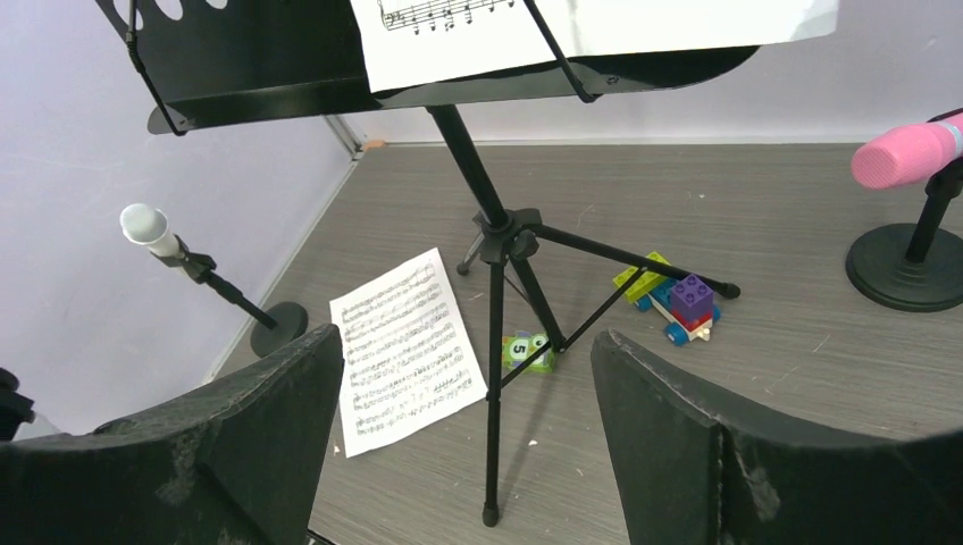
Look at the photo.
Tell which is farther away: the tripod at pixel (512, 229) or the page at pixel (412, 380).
page
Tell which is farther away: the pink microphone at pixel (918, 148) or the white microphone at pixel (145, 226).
white microphone
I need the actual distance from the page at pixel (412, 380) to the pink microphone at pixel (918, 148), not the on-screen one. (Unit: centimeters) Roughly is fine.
59
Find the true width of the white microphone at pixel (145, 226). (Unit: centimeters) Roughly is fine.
4
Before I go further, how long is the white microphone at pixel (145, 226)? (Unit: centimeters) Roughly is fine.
8
